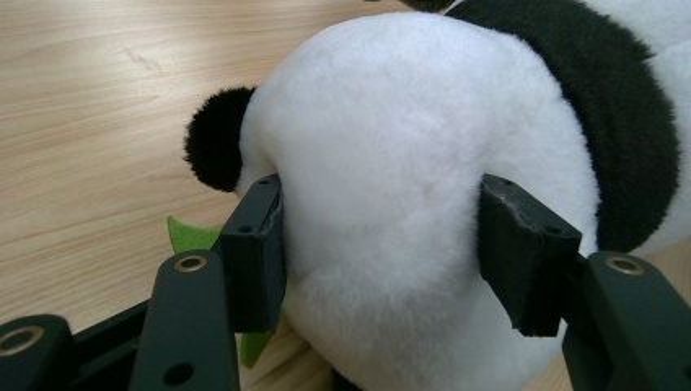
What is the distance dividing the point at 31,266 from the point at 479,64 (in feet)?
0.581

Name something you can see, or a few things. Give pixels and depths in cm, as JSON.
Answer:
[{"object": "green felt leaf", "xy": [189, 237], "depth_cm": 15.1}]

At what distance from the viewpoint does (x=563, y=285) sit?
0.069 meters

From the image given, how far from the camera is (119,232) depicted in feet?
0.497

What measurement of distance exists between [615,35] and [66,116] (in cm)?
24.2

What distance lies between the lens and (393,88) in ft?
0.336

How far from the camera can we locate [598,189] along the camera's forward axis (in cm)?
11.6

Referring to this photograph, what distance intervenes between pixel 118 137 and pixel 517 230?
0.626ft

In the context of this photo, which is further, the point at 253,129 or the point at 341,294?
the point at 253,129

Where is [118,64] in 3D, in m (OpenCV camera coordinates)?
(-0.138, -0.080, 0.213)

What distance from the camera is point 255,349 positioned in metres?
0.134

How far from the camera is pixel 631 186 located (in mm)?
115

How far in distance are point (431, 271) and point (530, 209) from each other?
1.17 inches

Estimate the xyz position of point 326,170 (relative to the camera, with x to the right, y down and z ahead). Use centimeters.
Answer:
(-0.5, -0.7, 10.3)

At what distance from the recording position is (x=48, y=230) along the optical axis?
14.4cm

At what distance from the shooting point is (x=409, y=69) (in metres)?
0.103

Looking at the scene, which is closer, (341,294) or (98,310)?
(341,294)

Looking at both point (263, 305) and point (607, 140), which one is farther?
point (607, 140)
